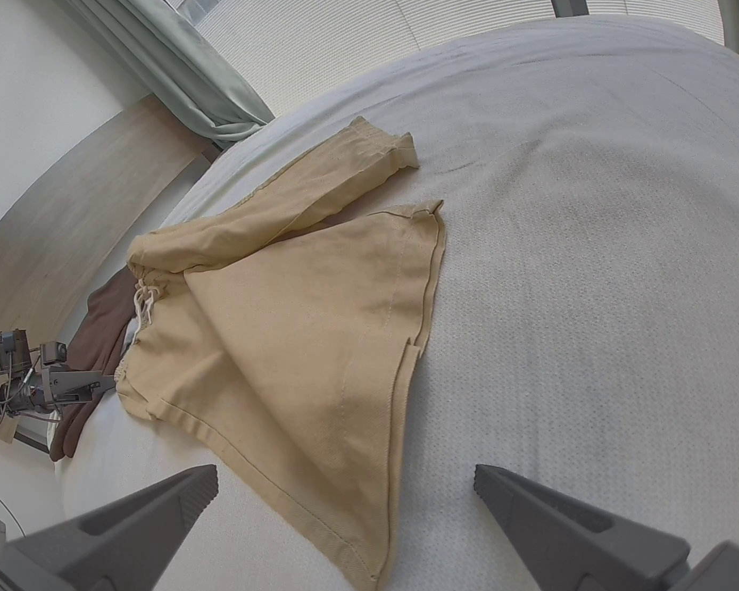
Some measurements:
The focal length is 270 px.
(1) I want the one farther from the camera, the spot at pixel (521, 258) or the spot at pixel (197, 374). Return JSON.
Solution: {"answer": "spot at pixel (197, 374)"}
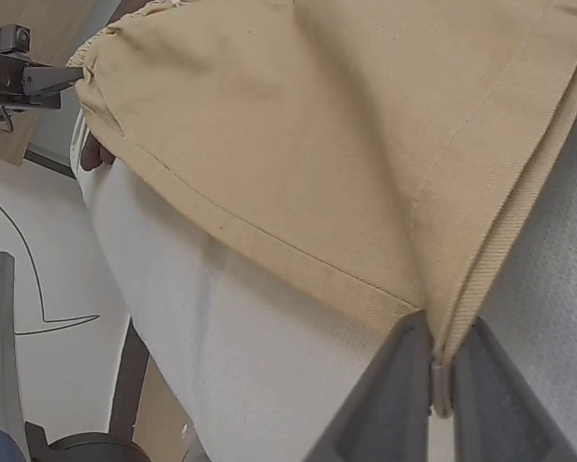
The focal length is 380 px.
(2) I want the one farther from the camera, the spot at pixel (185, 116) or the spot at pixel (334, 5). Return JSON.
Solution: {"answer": "spot at pixel (185, 116)"}
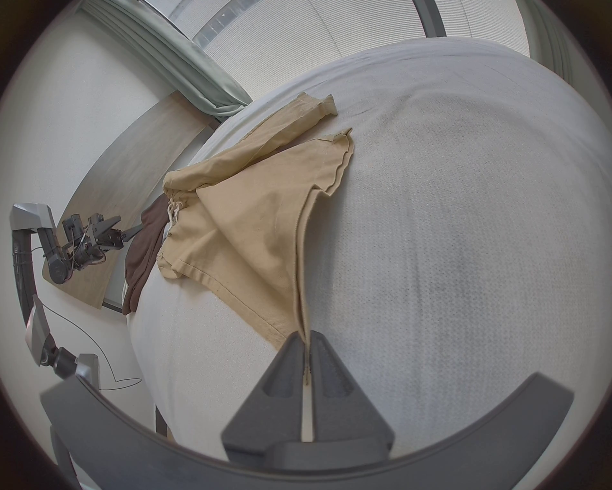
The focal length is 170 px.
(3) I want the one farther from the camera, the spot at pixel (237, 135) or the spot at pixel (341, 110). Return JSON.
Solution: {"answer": "spot at pixel (237, 135)"}
